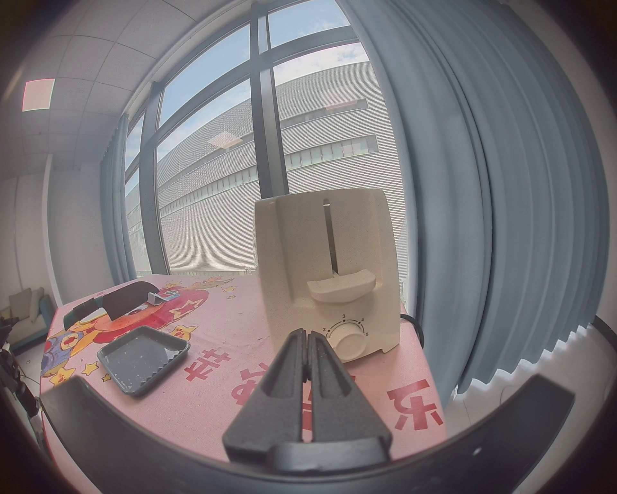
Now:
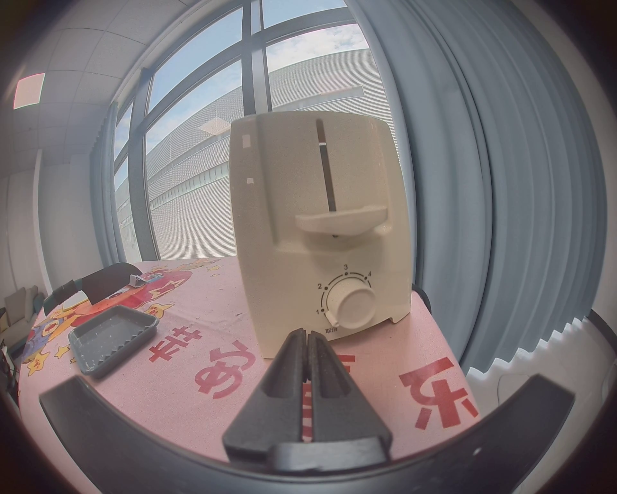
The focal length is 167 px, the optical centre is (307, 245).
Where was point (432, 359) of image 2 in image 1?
[413, 380]
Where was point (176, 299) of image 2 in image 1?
[198, 320]
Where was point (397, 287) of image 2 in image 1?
[386, 327]
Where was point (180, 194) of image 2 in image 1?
[189, 205]
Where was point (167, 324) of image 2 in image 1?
[196, 346]
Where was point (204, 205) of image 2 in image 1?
[213, 216]
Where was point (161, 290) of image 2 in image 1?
[181, 311]
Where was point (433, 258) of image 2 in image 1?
[433, 274]
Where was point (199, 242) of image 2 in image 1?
[207, 252]
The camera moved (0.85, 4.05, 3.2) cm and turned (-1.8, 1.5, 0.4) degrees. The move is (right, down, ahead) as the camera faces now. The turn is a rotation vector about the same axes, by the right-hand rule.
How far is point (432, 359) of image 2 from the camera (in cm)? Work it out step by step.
Same point in image 1: (413, 380)
Lens distortion: too large to triangulate
Depth by eye ≈ 7.7 cm
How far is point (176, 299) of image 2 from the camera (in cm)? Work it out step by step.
Same point in image 1: (198, 320)
Lens distortion: too large to triangulate
Depth by eye ≈ 21.4 cm
